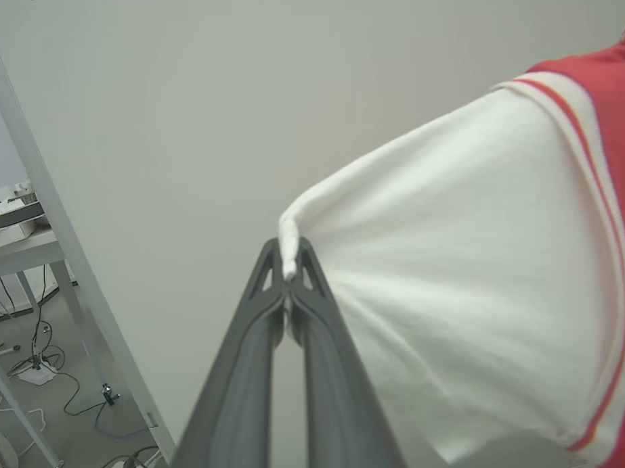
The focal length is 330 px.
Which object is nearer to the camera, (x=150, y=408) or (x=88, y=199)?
(x=88, y=199)

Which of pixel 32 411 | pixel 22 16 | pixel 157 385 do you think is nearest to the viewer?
pixel 22 16

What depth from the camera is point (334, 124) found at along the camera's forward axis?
0.403 m

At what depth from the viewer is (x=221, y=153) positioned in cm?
39.2

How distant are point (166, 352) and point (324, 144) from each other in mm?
360

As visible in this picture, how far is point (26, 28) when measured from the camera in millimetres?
298

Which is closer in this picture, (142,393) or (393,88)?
(393,88)

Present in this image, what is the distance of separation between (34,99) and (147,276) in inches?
9.71

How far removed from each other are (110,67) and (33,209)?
243mm

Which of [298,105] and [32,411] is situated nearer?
[298,105]

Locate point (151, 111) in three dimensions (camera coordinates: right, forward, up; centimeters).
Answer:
(-18.7, 36.2, 14.3)

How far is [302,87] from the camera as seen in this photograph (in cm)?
38.4

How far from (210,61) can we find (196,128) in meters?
0.076

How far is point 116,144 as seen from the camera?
1.212ft

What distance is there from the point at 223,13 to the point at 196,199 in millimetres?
211

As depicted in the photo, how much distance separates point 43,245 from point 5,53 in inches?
10.96

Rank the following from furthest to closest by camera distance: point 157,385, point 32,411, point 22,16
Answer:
point 32,411 > point 157,385 > point 22,16

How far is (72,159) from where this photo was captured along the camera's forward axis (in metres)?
0.367

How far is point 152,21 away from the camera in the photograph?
1.071ft

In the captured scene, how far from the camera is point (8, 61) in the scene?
0.999 ft

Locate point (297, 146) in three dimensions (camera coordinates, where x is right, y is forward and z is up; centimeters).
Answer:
(-1.8, 40.4, 10.8)

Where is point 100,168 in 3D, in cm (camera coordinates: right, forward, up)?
(-25.8, 37.4, 8.1)

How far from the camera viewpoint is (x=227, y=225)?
1.369 feet
